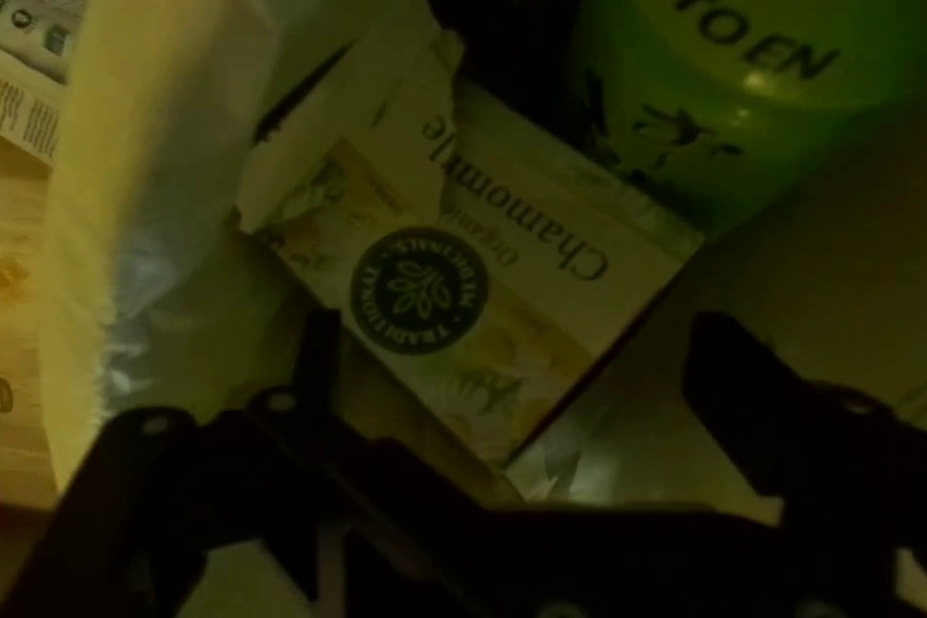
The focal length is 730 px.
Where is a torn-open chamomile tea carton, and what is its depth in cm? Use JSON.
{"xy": [487, 256], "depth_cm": 16.7}
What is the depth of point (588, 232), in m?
0.16
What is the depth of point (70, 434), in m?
0.14
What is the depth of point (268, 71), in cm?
9.6
